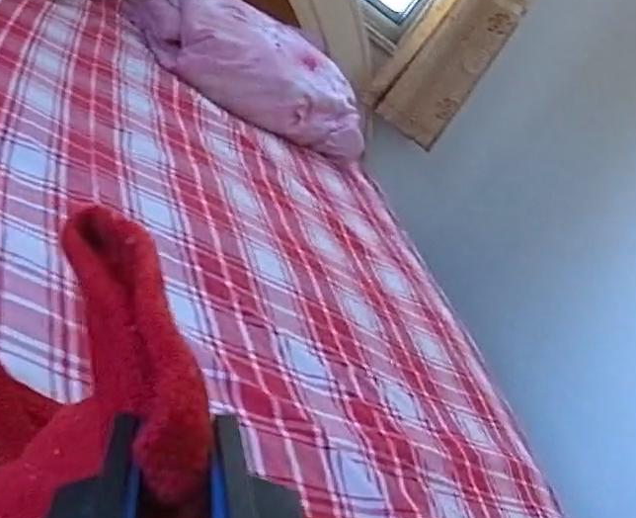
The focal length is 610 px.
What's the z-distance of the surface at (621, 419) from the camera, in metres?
1.556 m
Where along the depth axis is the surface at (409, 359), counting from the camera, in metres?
0.892 m
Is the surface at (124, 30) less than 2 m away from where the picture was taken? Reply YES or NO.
YES
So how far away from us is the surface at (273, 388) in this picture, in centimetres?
59.5 cm
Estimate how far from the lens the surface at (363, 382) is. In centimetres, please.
73.8 cm
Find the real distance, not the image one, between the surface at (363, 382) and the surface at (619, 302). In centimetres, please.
131.8 cm
